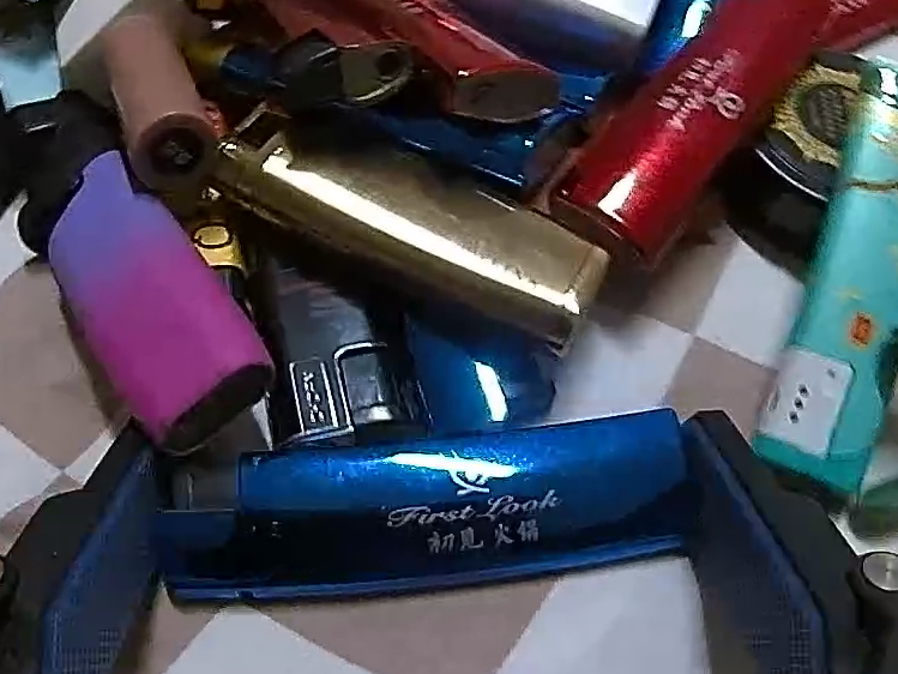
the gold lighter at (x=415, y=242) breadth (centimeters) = 2.0
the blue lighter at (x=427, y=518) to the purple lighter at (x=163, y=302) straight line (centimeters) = 5.0
